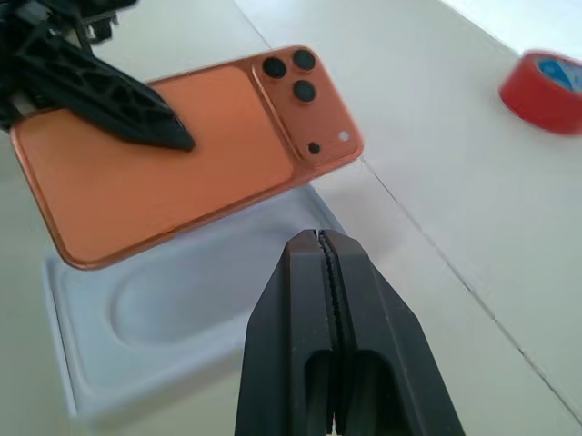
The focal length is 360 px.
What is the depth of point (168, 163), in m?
0.163
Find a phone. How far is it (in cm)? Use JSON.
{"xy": [164, 173], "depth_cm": 16.1}
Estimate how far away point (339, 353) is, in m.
0.060
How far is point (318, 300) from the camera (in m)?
0.065
